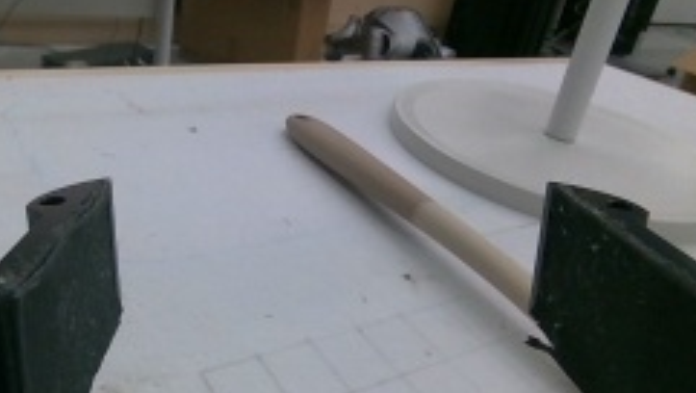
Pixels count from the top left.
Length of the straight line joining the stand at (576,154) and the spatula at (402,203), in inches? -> 6.3 inches
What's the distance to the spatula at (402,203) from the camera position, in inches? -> 11.4 inches
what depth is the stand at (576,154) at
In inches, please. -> 15.7 inches
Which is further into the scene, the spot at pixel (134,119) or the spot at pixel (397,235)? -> the spot at pixel (134,119)
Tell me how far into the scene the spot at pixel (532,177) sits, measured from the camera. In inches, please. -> 13.9 inches
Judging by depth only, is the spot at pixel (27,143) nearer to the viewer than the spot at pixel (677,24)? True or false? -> true
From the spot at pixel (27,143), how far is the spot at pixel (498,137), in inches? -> 10.8 inches
